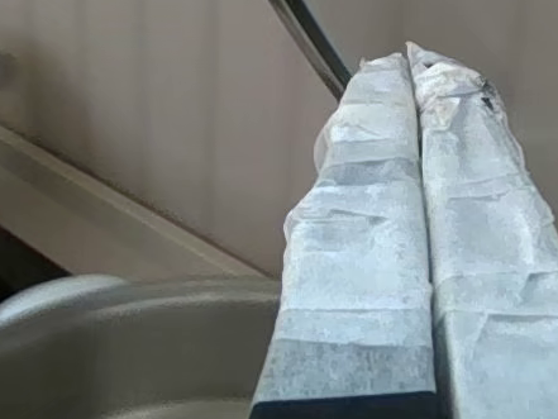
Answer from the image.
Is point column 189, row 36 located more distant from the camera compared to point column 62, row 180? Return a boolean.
False
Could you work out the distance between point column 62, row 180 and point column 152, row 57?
Around 17.5cm, point to point.
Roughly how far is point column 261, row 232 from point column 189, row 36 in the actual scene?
15.0cm or so.
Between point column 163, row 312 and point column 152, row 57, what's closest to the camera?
The closer one is point column 163, row 312.
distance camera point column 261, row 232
Its depth is about 60.1cm.
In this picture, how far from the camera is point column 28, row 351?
38.5cm from the camera.
